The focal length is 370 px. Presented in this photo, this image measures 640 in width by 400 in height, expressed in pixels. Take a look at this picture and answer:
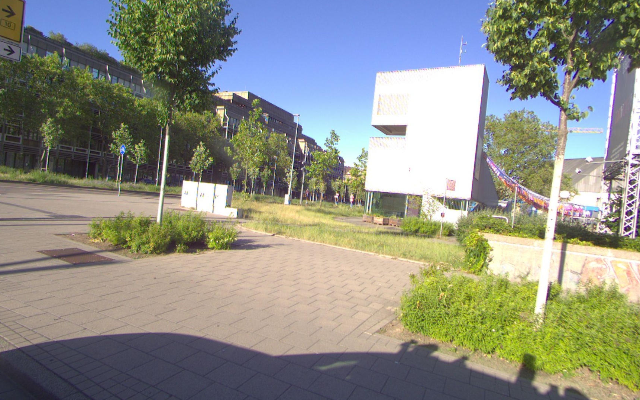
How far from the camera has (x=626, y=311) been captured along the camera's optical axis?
3971mm

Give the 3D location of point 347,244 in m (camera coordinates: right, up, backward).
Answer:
(0.76, -1.20, -10.16)

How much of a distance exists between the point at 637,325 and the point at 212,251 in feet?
21.9

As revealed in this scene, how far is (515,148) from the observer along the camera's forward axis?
6510 cm

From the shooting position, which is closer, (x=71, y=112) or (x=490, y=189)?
(x=490, y=189)

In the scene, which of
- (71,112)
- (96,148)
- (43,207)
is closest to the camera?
(43,207)

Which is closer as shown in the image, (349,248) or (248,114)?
(349,248)

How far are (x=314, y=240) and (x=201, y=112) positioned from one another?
4.65 m

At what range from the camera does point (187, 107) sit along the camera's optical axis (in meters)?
7.95

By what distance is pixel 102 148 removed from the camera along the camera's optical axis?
66088 mm

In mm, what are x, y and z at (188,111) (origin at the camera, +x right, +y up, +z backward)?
(-2910, 1887, -8123)

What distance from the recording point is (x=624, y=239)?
11404 millimetres

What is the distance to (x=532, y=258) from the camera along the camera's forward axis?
7776mm

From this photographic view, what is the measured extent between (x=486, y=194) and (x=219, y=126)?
55.6m

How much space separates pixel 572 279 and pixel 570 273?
0.43 ft

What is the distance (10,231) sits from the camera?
7506mm

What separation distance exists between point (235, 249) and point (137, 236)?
6.86ft

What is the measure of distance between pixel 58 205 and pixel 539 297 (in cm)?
1595

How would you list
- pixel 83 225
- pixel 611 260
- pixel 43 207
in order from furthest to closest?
pixel 43 207
pixel 83 225
pixel 611 260

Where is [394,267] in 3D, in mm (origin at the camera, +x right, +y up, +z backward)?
(1617, -1411, -8031)

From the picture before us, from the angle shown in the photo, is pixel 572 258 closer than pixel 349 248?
Yes

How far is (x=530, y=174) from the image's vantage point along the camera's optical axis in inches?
2661

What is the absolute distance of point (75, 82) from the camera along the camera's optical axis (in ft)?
166
